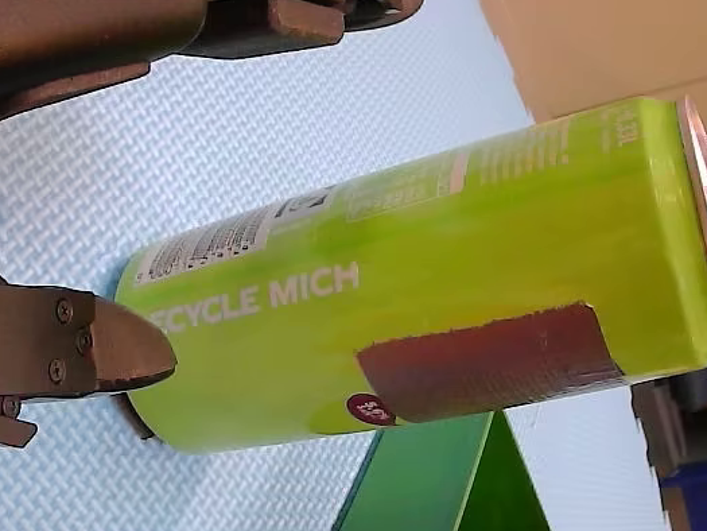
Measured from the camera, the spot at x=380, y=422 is 19 centimeters away.
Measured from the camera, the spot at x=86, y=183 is 22 centimeters away.
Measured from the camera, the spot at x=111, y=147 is 23 centimeters away.
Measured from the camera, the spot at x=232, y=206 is 28 centimeters away.
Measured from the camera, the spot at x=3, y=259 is 19 centimeters away.
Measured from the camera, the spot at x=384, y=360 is 18 centimeters away.
